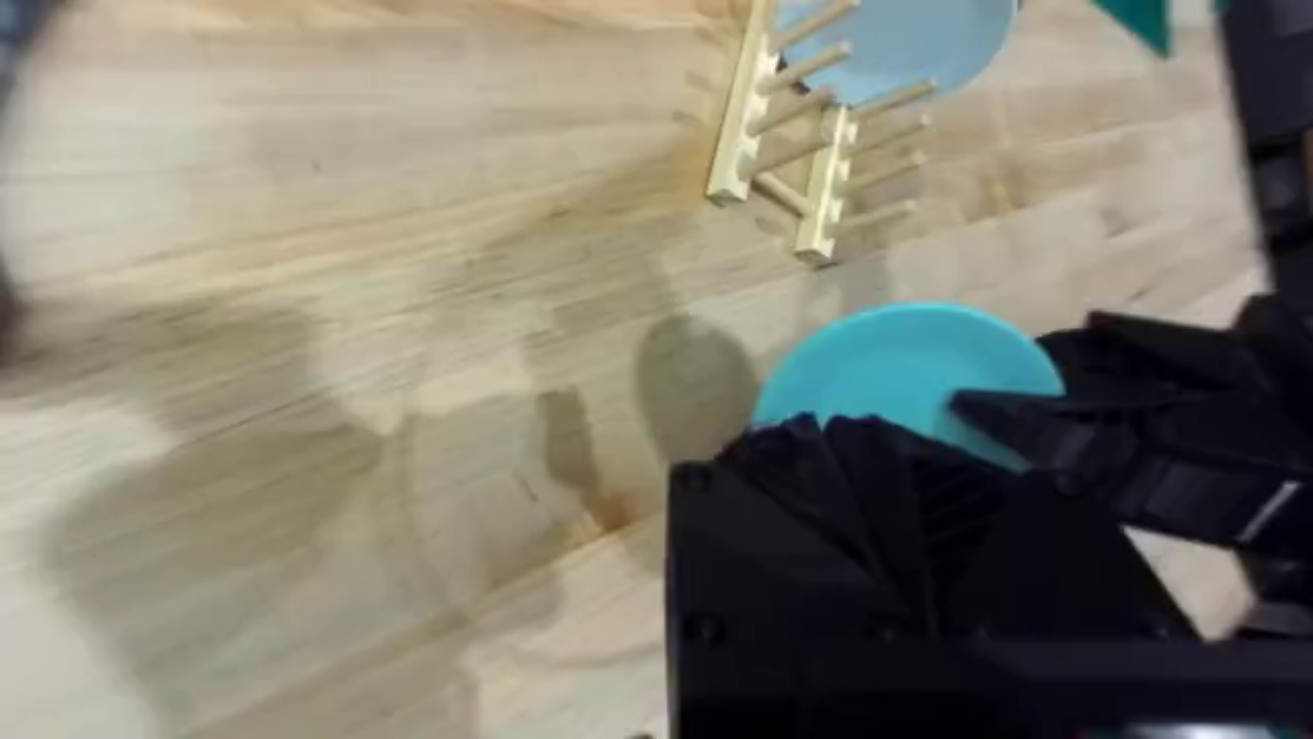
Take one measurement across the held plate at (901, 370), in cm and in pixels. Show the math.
True size ≈ 8.8 cm
Opposite edges: (786, 354), (1033, 393)
Size in the image = √((1033 - 786)² + (393 - 354)²) = 250 px
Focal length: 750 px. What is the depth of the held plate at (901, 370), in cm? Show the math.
Depth = focal length × true size / size in the image = 750 × 8.8 / 250 = 26.4 cm
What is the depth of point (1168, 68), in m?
0.749
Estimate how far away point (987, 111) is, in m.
0.548
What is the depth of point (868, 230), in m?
0.461
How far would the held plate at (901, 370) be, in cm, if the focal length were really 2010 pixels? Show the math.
Depth = focal length × true size / size in the image = 2010 × 8.8 / 250 = 70.8 cm
